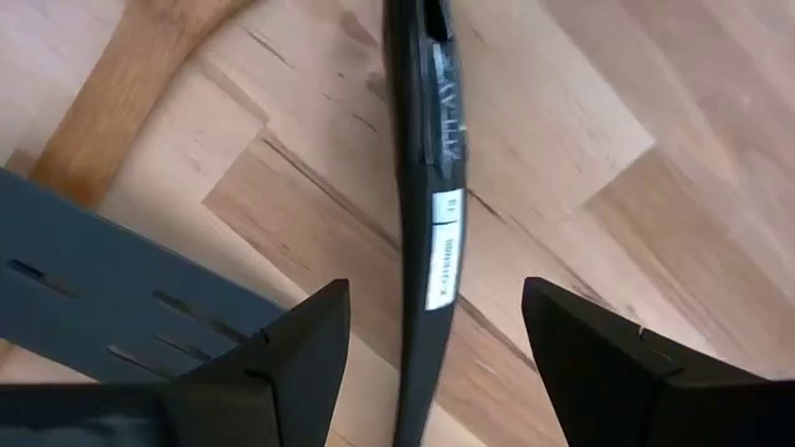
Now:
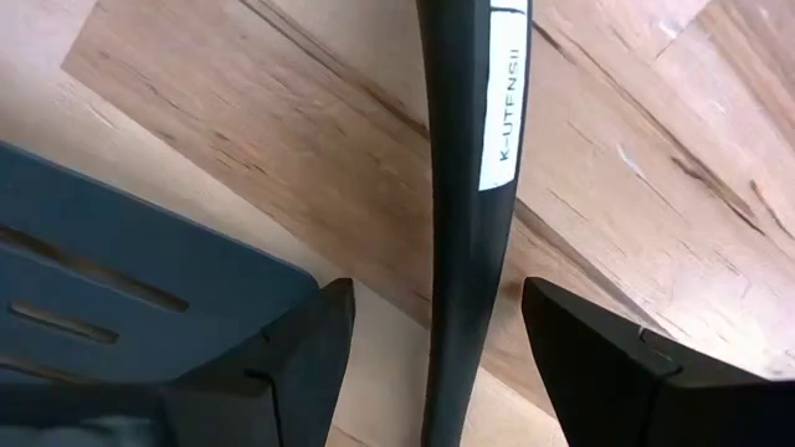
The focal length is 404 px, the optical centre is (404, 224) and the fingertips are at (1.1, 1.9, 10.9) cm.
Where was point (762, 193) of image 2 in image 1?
[636, 311]
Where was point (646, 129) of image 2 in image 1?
[555, 266]
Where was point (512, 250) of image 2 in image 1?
[460, 332]
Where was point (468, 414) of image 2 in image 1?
[427, 432]
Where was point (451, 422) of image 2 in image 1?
[413, 437]
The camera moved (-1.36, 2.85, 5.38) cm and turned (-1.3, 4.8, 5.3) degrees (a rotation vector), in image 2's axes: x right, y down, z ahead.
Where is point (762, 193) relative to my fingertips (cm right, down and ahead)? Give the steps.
Same point in image 1: (636, 311)
Lens distortion: small
With the camera's turn undone = (636, 311) rotated by (1.3, -4.8, -5.3) degrees = (598, 279)
Disparity in x = 598 - 762 = -164 px
Pixels from centre = 598 - 404 = 194 px
Depth = (focal length * move right - pixels from centre * move ahead) / disparity = (404 * (-1.36) - 194 * 5.38) / (-164) = (-549.44 - 1043.72) / (-164) = -1593.16 / (-164) = 9.7 cm
Right of the camera = (x - centre x) * depth / focal length = (762 - 404) * 9.7 / 404 = 8.6 cm
Down from the camera = (y - centre y) * depth / focal length = (193 - 224) * 9.7 / 404 = -0.7 cm
From the fingertips = (right, down, depth) - fingertips = (8.6, -0.7, 9.7) - (1.1, 1.9, 10.9) = (7.5, -2.6, -1.2) cm
Between the fingers? no
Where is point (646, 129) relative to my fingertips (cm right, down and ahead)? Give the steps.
Same point in image 1: (555, 266)
Lens distortion: small
With the camera's turn undone = (555, 266) rotated by (1.3, -4.8, -5.3) degrees = (520, 244)
Disparity in x = 520 - 646 = -126 px
Pixels from centre = 520 - 404 = 116 px
Depth = (focal length * move right - pixels from centre * move ahead) / disparity = (404 * (-1.36) - 116 * 5.38) / (-126) = (-549.44 - 624.08) / (-126) = -1173.52 / (-126) = 9.3 cm
Right of the camera = (x - centre x) * depth / focal length = (646 - 404) * 9.3 / 404 = 5.6 cm
Down from the camera = (y - centre y) * depth / focal length = (129 - 224) * 9.3 / 404 = -2.2 cm
From the fingertips = (right, down, depth) - fingertips = (5.6, -2.2, 9.3) - (1.1, 1.9, 10.9) = (4.5, -4.1, -1.6) cm
Between the fingers? no
